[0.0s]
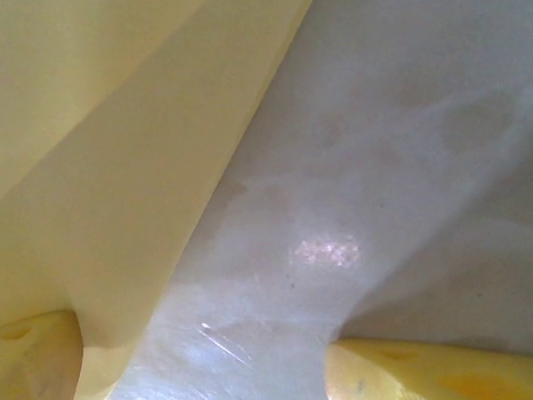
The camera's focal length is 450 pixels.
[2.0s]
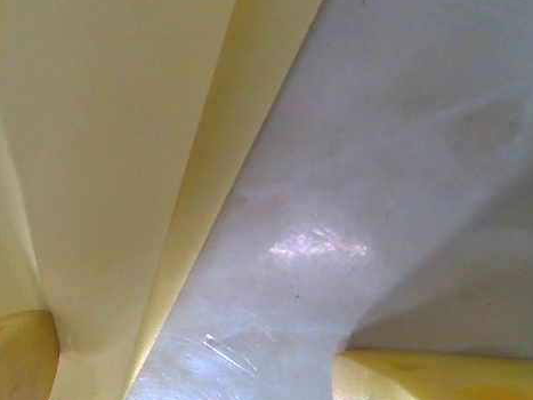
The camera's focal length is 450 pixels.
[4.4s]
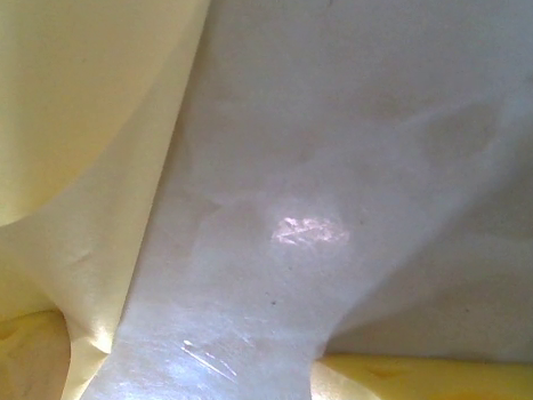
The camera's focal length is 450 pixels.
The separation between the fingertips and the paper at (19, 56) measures 3 in.
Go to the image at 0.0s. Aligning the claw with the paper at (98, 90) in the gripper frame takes 1 in left and 2 in up.
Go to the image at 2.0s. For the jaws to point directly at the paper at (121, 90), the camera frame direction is up.
